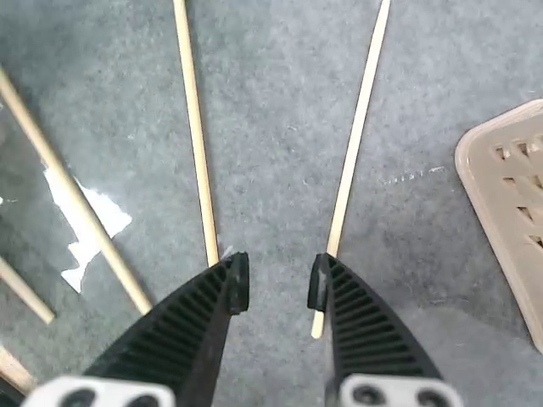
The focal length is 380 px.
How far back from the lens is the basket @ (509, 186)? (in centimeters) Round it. 19 cm.
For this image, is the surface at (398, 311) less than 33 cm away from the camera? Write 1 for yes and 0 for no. 1
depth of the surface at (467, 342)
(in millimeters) 221 mm.
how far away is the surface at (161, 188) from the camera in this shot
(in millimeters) 207 mm.
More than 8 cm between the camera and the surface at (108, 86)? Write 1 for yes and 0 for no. 1
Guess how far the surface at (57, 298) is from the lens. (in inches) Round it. 8 in.
